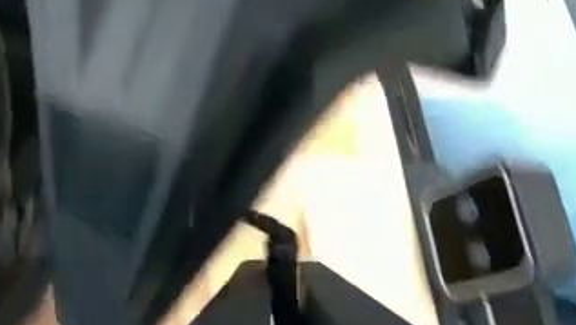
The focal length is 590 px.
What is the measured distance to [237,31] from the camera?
0.263ft

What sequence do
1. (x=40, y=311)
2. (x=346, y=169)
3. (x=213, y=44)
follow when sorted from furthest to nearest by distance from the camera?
1. (x=346, y=169)
2. (x=40, y=311)
3. (x=213, y=44)

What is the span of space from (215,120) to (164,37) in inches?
0.55

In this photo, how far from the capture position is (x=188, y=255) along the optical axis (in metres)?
0.098

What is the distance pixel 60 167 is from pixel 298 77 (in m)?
0.041

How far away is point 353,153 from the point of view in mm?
266

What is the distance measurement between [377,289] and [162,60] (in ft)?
0.595

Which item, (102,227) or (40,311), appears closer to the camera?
(102,227)

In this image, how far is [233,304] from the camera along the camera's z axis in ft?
0.267

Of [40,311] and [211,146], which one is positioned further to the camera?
[40,311]

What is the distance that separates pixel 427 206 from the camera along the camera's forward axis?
24.8 centimetres

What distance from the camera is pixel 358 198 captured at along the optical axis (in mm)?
257

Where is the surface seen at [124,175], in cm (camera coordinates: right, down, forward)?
(-2.5, 0.2, 8.7)

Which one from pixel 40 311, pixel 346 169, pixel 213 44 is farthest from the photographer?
pixel 346 169

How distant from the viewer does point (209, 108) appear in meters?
0.084

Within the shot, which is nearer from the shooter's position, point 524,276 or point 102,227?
point 102,227

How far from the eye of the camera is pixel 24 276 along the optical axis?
0.597 ft

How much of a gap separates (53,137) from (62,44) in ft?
0.048

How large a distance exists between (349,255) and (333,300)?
0.525 feet

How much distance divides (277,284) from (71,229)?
0.113 feet

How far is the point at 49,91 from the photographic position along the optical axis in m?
0.088

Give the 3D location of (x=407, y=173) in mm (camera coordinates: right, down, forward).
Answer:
(51, 5, 263)

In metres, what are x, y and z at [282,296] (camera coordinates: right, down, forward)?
(-0.001, 0.022, 0.095)
